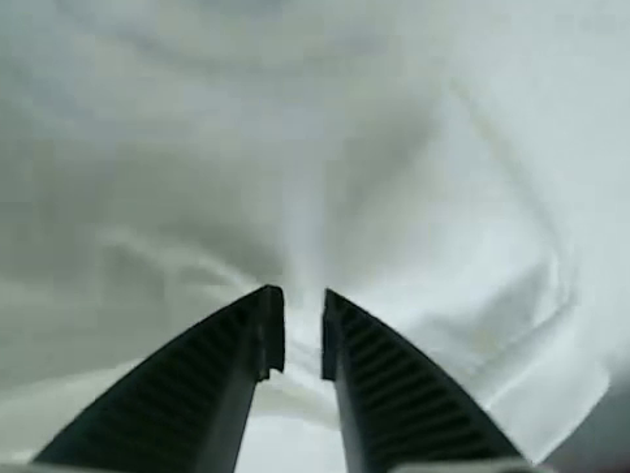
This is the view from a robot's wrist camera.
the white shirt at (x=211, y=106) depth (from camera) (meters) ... 0.133
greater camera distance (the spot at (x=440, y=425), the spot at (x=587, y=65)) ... spot at (x=587, y=65)
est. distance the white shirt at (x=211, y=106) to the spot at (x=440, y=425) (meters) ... 0.084
